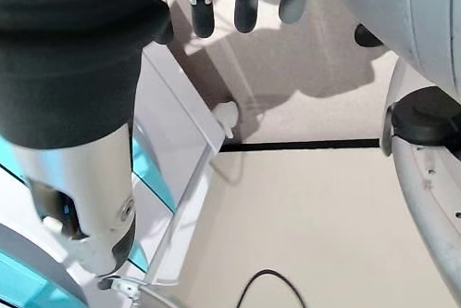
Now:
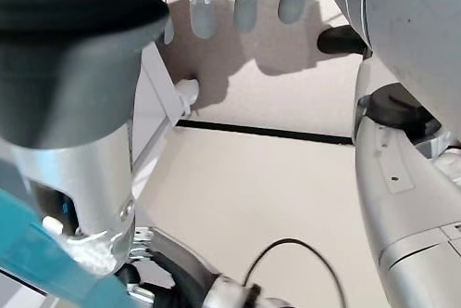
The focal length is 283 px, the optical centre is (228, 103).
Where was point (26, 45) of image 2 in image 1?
on the gripper
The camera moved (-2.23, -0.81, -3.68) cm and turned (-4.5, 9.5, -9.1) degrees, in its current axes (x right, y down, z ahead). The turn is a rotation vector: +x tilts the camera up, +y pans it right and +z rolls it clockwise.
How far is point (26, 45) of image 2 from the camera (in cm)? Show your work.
In image 1: it moves with the camera, so can't triangulate
Depth by eye ≈ 4.6 cm
